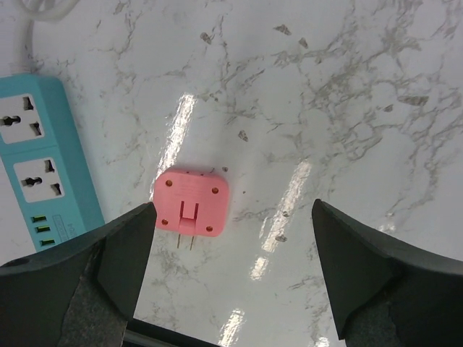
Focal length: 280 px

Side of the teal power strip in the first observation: left.
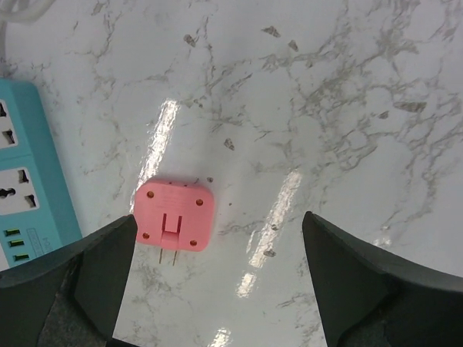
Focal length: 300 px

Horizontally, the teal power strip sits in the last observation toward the left.
